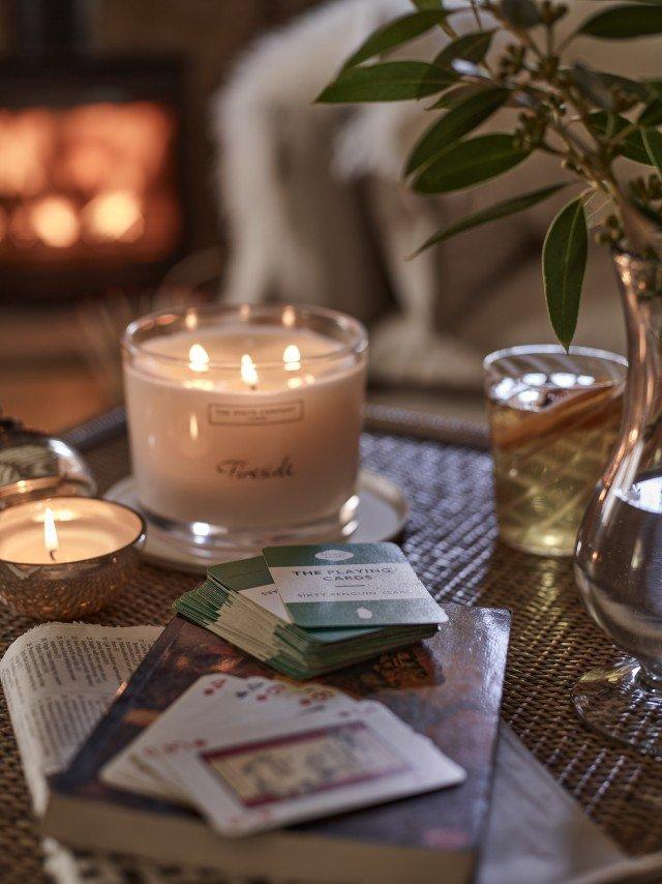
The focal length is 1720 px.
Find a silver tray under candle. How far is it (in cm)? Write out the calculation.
Pixel: (197, 559)
Opposite edges: (147, 536), (408, 511)
Apparent size = √((408 − 147)² + (536 − 511)²) = 262 px
True size ≈ 13.2 cm
Depth = focal length × true size / apparent size = 1720 × 13.2 / 262 = 86.7 cm
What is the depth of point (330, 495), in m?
0.831
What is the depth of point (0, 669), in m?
0.727
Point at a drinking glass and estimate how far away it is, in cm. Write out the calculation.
Pixel: (550, 438)
Opposite edges: (534, 552), (561, 347)
Apparent size = √((561 − 534)² + (552 − 347)²) = 207 px
True size ≈ 9.9 cm
Depth = focal length × true size / apparent size = 1720 × 9.9 / 207 = 82.3 cm
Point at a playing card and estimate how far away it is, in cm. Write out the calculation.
Pixel: (306, 767)
Opposite edges: (163, 776), (455, 764)
Apparent size = √((455 − 163)² + (776 − 764)²) = 292 px
True size ≈ 10.6 cm
Depth = focal length × true size / apparent size = 1720 × 10.6 / 292 = 62.4 cm
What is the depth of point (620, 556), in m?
0.688
